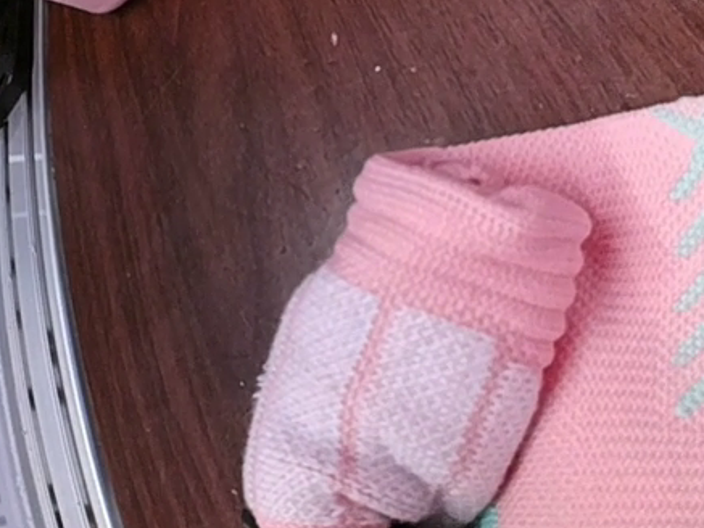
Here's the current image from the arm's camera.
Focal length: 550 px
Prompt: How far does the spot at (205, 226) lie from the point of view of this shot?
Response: About 13.0 cm

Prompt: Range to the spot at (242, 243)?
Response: About 12.1 cm

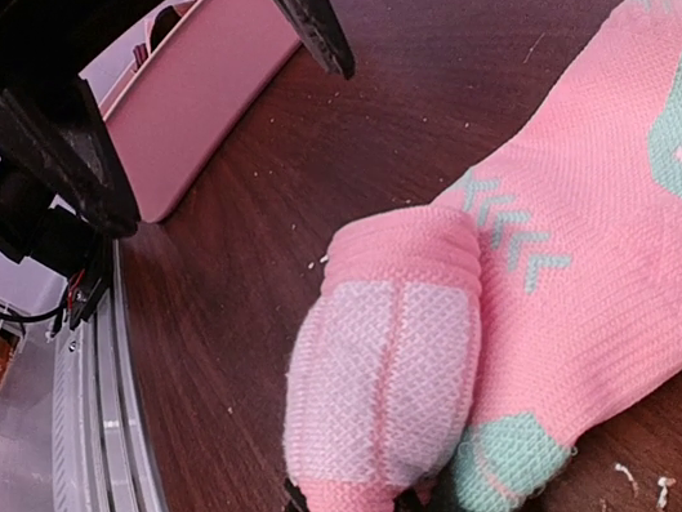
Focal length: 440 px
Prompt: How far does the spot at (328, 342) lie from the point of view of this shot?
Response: About 8.4 cm

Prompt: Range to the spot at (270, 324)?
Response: About 15.9 cm

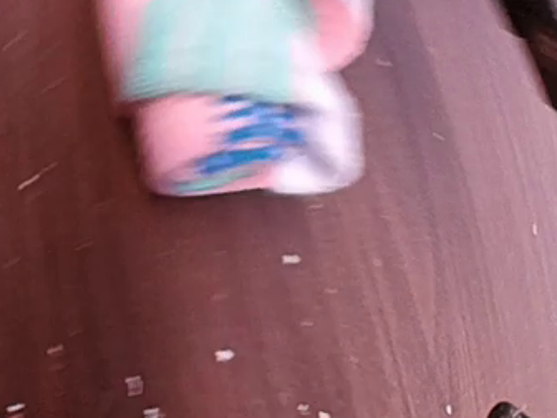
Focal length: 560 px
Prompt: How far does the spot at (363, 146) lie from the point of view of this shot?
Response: About 23.0 cm

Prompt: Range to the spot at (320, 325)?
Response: About 19.1 cm

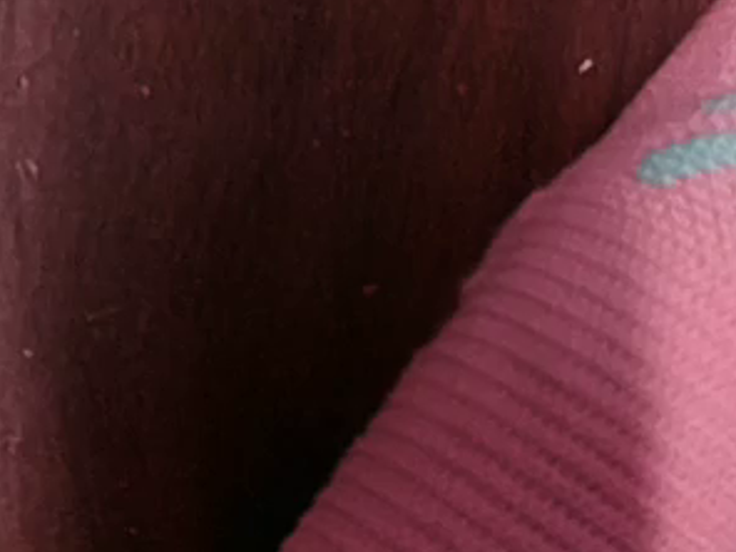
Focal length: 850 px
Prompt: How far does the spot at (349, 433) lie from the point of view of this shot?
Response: About 9.1 cm

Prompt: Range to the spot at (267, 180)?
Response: About 8.7 cm

